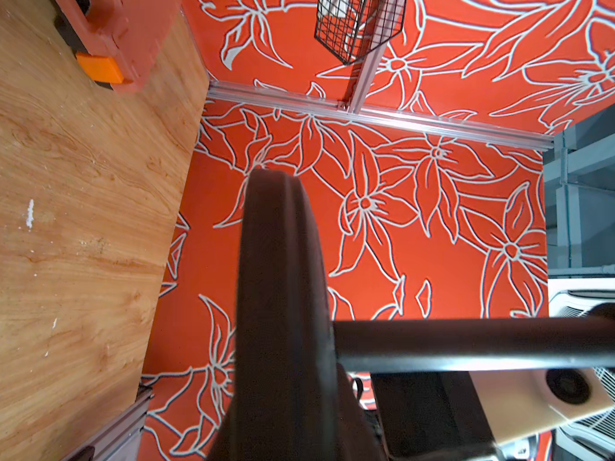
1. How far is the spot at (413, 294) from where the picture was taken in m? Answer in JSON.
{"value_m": 0.766}
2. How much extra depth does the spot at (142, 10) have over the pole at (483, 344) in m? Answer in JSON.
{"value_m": 0.215}
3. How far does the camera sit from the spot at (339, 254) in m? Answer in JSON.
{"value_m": 0.773}
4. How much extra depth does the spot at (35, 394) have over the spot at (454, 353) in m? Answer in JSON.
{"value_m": 0.236}
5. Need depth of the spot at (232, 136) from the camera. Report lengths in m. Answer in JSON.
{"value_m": 0.812}
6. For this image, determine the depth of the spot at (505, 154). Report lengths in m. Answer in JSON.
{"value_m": 0.843}
